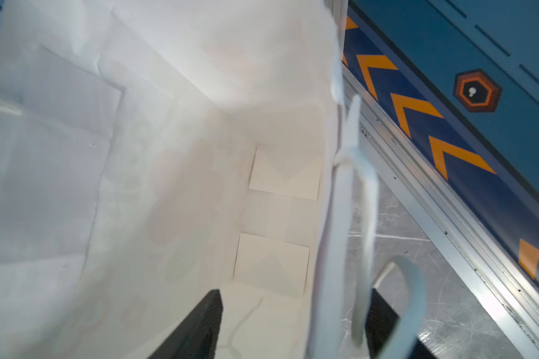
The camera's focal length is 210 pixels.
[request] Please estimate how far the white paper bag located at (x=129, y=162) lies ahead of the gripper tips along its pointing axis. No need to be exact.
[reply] About 8 cm.
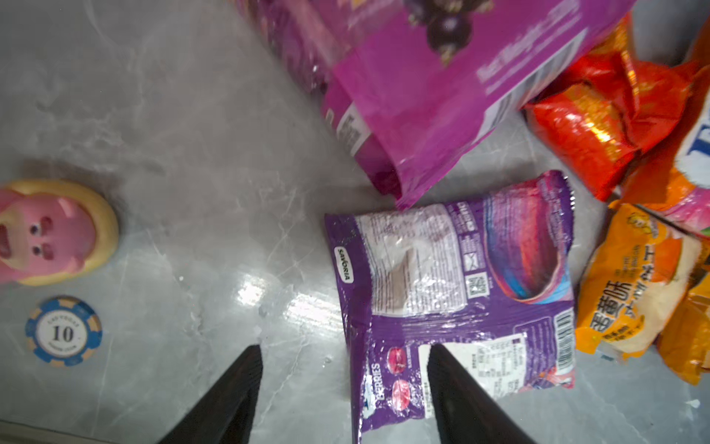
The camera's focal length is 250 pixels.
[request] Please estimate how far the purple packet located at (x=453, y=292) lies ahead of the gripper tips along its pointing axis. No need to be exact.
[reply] About 4 cm.
